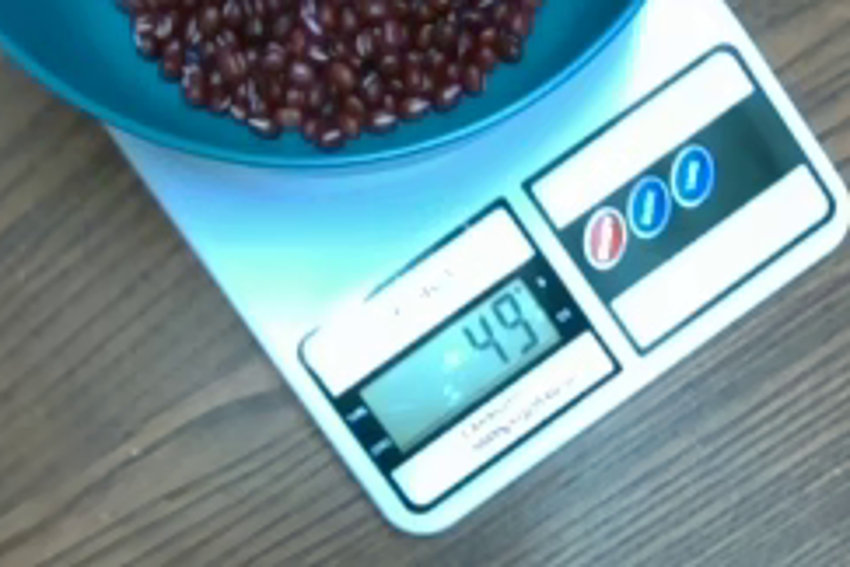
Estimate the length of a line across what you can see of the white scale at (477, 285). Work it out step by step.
Real size ~ 15.3 cm
Opposite edges: (262, 347), (733, 14)
Size in the image = sqrt((733 - 262)**2 + (347 - 14)**2) = 577 px
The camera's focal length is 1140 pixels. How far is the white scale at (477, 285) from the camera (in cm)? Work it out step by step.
Depth = focal length * real size / size in the image = 1140 * 15.3 / 577 = 30.2 cm
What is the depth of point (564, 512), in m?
0.318
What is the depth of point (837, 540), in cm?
31.9
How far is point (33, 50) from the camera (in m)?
0.224
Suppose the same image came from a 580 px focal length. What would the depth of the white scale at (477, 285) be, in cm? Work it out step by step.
Depth = focal length * real size / size in the image = 580 * 15.3 / 577 = 15.4 cm
